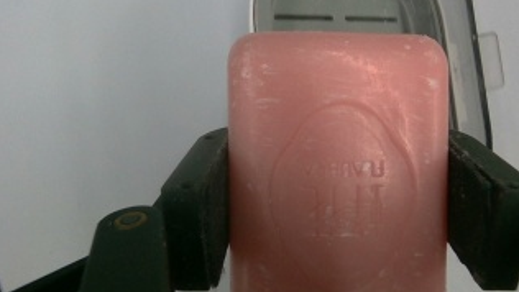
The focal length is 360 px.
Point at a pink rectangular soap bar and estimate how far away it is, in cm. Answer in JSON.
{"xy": [337, 94], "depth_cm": 7.9}
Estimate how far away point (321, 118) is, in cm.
7.9
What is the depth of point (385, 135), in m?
0.080
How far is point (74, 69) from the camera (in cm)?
18.5
